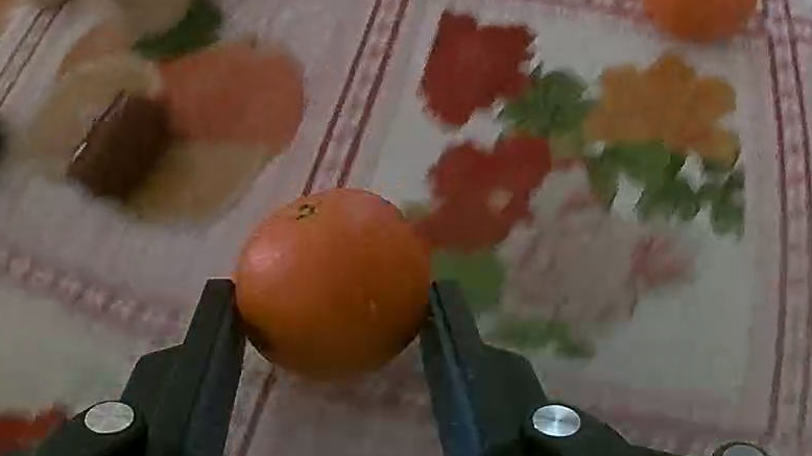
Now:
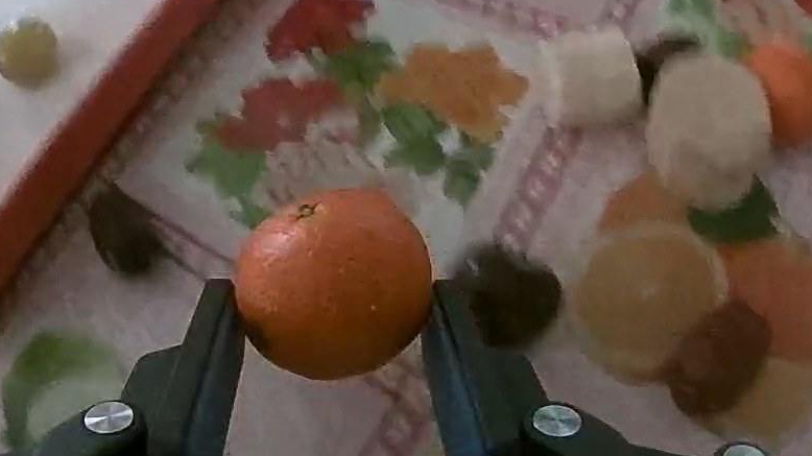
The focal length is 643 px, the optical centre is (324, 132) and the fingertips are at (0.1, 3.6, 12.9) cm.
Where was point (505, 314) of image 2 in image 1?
out of view
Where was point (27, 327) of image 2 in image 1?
out of view
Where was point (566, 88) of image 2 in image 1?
out of view
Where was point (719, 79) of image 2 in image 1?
out of view
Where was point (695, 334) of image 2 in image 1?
[94, 130]
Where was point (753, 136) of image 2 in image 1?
out of view
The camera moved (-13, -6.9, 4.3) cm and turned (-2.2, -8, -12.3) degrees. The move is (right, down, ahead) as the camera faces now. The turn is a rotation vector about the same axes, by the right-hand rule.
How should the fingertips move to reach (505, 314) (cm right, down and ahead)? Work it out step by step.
Same point in image 1: out of view, so can't triangulate
Depth ≈ 14.0 cm
Right of the camera ≈ 4.2 cm
Down from the camera ≈ 4.2 cm
Offset = (right, down, depth) - fingertips = (4.2, 4.2, 14.0) - (0.1, 3.6, 12.9) = (4.1, 0.6, 1.1) cm
If I closed now, would that point be between the fingertips? maybe
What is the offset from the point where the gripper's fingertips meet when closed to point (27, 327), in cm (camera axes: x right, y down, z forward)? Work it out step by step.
Same point in image 1: out of view, so can't triangulate
Depth ≈ 17.6 cm
Right of the camera ≈ -9.1 cm
Down from the camera ≈ 6.0 cm
Offset = (right, down, depth) - fingertips = (-9.1, 6.0, 17.6) - (0.1, 3.6, 12.9) = (-9.2, 2.4, 4.7) cm
If I closed now, would that point be between the fingertips? no
